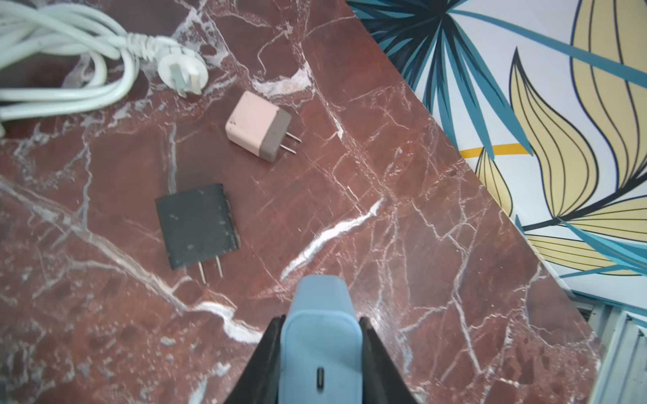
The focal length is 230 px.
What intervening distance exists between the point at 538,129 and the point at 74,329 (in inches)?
18.36

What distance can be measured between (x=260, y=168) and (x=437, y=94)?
271 mm

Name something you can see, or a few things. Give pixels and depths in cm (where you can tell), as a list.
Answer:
- white cord [180,71]
- black plug [197,225]: 16.9 cm
- light blue plug [320,335]: 7.9 cm
- loose pink plug [257,128]: 19.3 cm

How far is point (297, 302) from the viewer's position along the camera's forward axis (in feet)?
0.29

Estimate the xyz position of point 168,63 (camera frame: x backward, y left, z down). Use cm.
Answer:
(-17.2, 11.3, -9.6)

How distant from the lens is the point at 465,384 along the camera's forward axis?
24.4cm

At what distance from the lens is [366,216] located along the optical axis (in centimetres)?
23.9

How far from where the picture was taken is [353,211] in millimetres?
237

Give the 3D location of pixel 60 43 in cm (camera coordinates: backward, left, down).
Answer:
(-16.9, 19.2, -10.8)

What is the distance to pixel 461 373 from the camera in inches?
9.62

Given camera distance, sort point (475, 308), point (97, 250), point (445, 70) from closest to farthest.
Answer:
point (97, 250)
point (475, 308)
point (445, 70)

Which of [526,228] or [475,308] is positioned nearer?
[475,308]

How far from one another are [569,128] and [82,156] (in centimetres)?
45.6

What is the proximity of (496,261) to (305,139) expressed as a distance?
0.27 meters

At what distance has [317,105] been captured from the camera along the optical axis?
24.2 centimetres

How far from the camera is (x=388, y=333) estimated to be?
0.23 m

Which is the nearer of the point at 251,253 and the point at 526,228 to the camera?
the point at 251,253

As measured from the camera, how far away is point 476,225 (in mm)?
279
